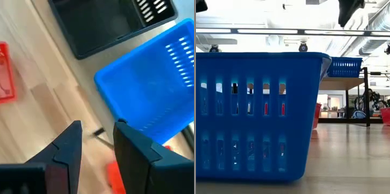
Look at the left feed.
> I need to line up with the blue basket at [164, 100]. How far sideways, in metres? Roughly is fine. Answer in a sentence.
The sideways correction needed to align the end effector with the blue basket at [164, 100] is 0.12 metres to the right.
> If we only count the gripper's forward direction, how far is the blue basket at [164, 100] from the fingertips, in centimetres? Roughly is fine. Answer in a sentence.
Projected onto the approach axis, the distance from the fingertips to the blue basket at [164, 100] comes to 17 centimetres.
